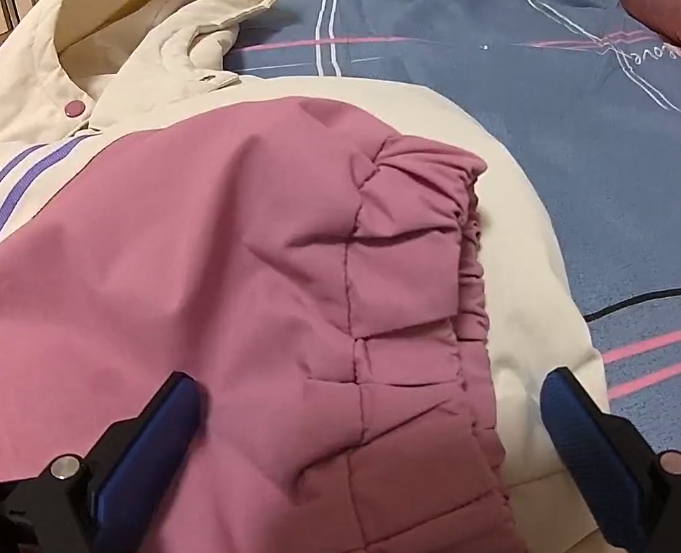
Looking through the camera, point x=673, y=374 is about 0.131m away.
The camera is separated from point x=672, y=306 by 0.151m.
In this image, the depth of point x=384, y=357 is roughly 0.094m.
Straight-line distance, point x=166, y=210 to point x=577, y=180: 0.214m.
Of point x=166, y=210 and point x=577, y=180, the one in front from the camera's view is point x=166, y=210.
